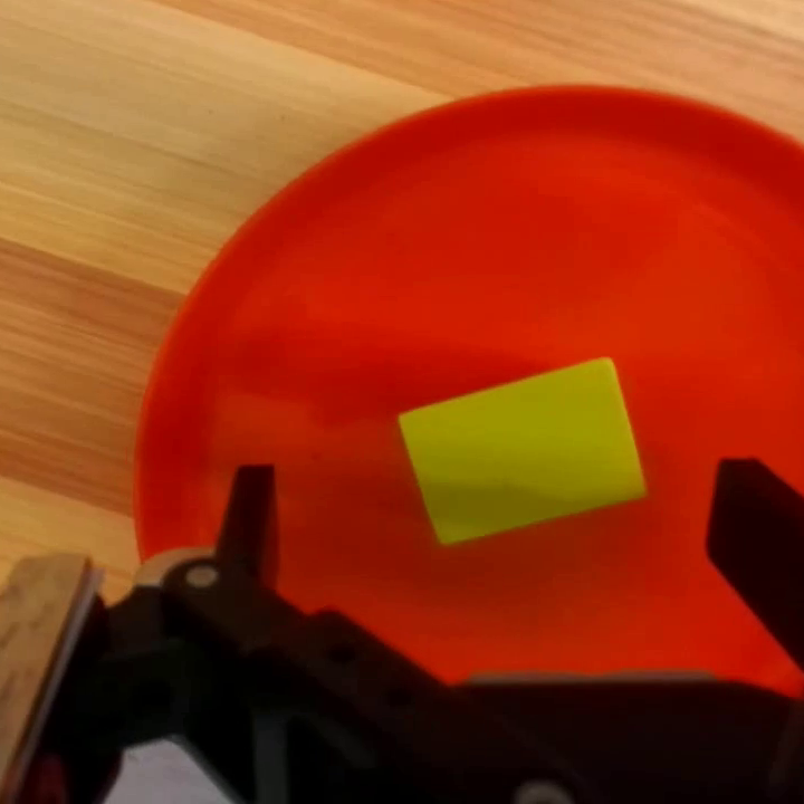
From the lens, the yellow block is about 19 centimeters away.
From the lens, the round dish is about 19 centimeters away.
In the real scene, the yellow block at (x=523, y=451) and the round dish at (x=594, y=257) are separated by 5 centimeters, point to point.
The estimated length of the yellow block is 5 centimeters.
